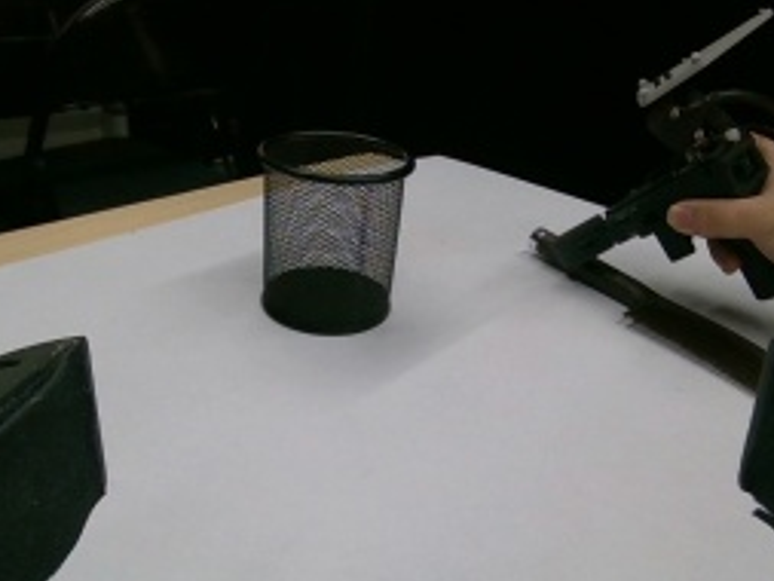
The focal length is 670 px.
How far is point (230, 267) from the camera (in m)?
0.470
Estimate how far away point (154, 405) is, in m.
0.330
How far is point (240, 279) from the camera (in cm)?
45.3
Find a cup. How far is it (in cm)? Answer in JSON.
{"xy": [350, 276], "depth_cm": 38.4}
